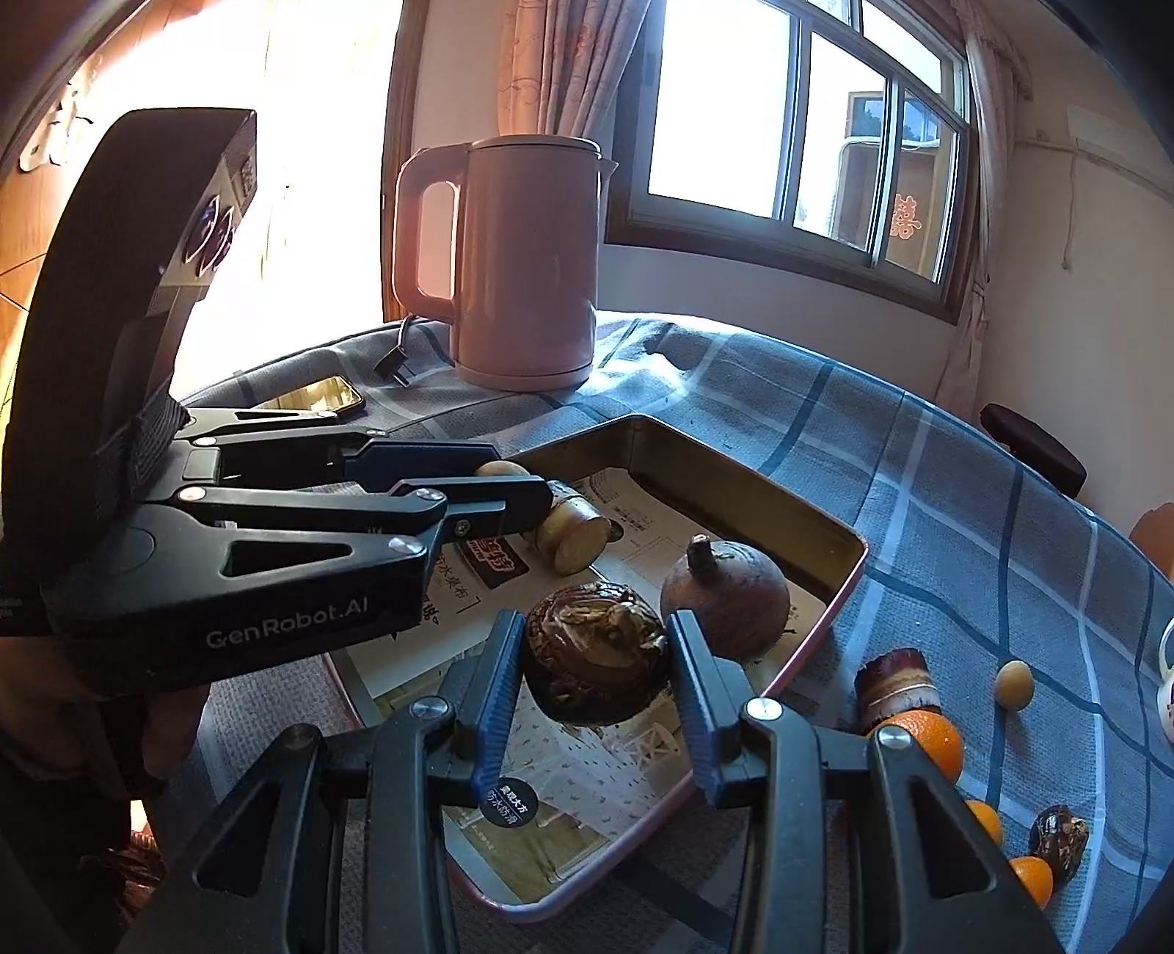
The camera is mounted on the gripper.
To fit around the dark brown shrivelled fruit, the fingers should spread 35 mm.
